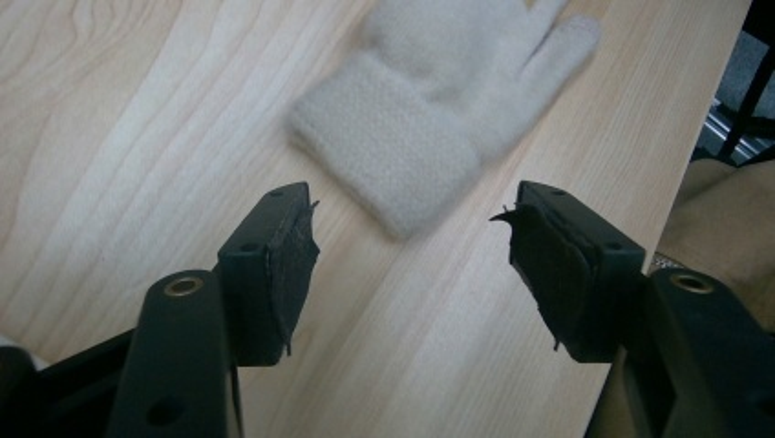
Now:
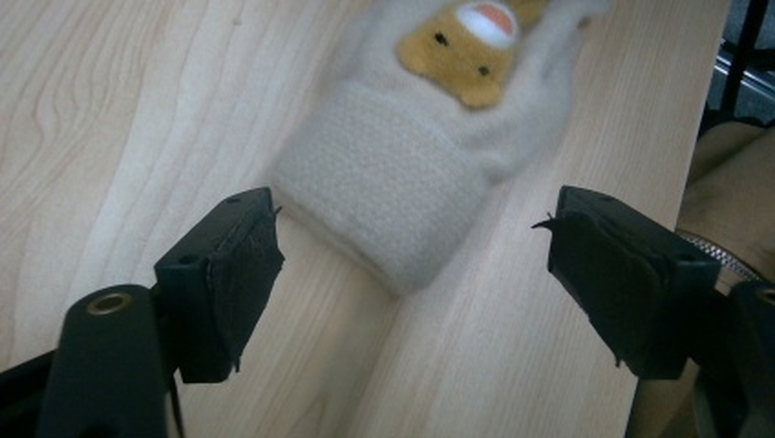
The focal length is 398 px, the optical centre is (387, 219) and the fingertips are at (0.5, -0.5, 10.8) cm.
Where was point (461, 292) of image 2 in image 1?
[457, 253]
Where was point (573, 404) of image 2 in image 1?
[548, 375]
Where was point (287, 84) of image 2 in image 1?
[321, 33]
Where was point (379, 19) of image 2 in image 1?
[407, 3]
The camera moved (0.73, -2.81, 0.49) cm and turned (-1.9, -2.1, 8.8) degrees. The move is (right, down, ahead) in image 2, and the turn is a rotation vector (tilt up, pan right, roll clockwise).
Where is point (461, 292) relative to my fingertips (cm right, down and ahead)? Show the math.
Match in image 1: (457, 253)
Lens distortion: small
With the camera's turn undone = (457, 253) rotated by (1.9, 2.1, -8.8) degrees = (475, 228)
Shift in y = 228 - 292 = -64 px
Pixels from centre = 228 - 219 = 9 px
Depth = (focal length × move down - pixels from centre × move ahead) / shift = (398 × (-2.81) - 9 × 0.49) / (-64) = (-1118.38 - 4.41) / (-64) = -1122.79 / (-64) = 17.5 cm
Right of the camera = (x - centre x) × depth / focal length = (461 - 387) × 17.5 / 398 = 3.3 cm
Down from the camera = (y - centre y) × depth / focal length = (292 - 219) × 17.5 / 398 = 3.2 cm
From the fingertips = (right, down, depth) - fingertips = (3.3, 3.2, 17.5) - (0.5, -0.5, 10.8) = (2.8, 3.7, 6.7) cm
Between the fingers? no
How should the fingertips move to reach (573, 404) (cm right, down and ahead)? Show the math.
Match in image 1: (548, 375)
Lens distortion: small
With the camera's turn undone = (548, 375) rotated by (1.9, 2.1, -8.8) degrees = (584, 335)
Shift in y = 335 - 404 = -69 px
Pixels from centre = 335 - 219 = 116 px
Depth = (focal length × move down - pixels from centre × move ahead) / shift = (398 × (-2.81) - 116 × 0.49) / (-69) = (-1118.38 - 56.84) / (-69) = -1175.22 / (-69) = 17.0 cm
Right of the camera = (x - centre x) × depth / focal length = (573 - 387) × 17.0 / 398 = 7.9 cm
Down from the camera = (y - centre y) × depth / focal length = (404 - 219) × 17.0 / 398 = 7.9 cm
From the fingertips = (right, down, depth) - fingertips = (7.9, 7.9, 17.0) - (0.5, -0.5, 10.8) = (7.4, 8.4, 6.2) cm
Between the fingers? no
